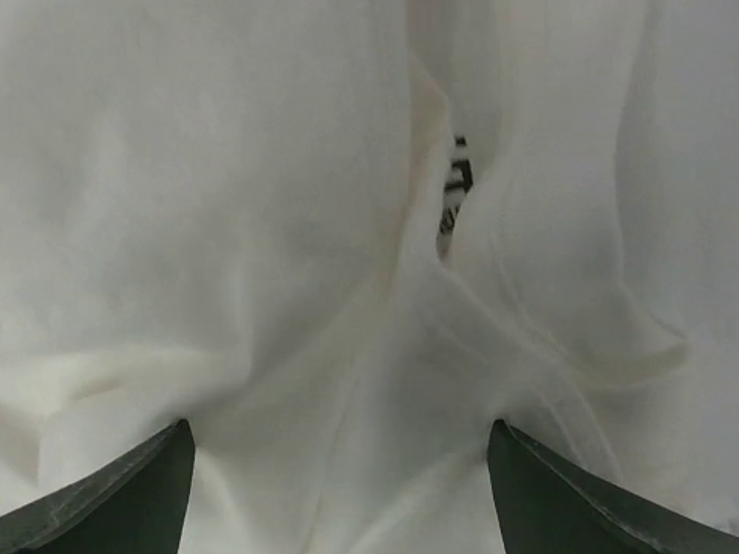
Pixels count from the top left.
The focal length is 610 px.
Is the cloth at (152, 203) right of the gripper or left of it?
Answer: Left for the cloth at (152, 203).
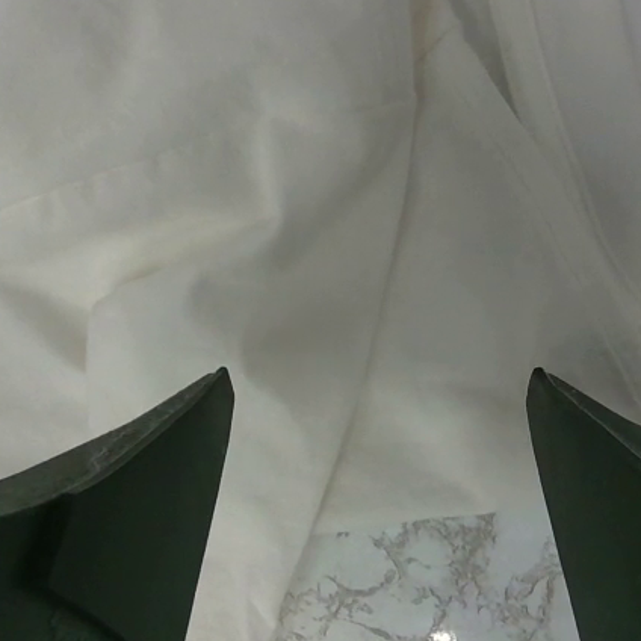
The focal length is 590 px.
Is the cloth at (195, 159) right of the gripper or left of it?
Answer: Left for the cloth at (195, 159).
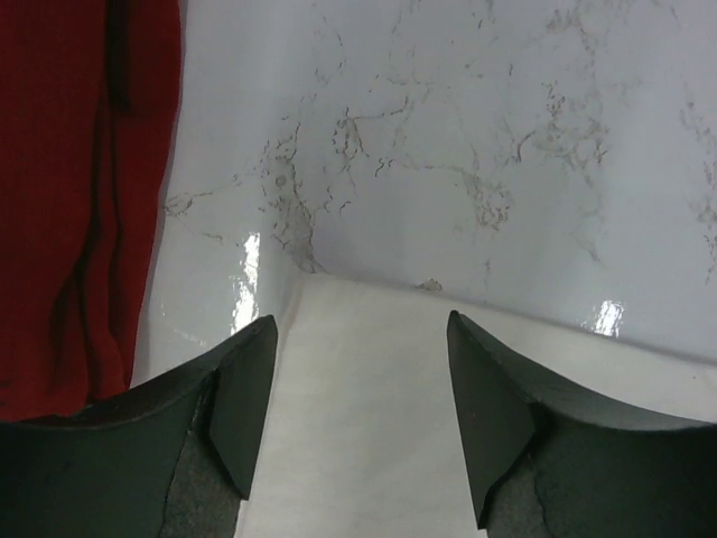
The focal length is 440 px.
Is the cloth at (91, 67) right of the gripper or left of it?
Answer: Left for the cloth at (91, 67).
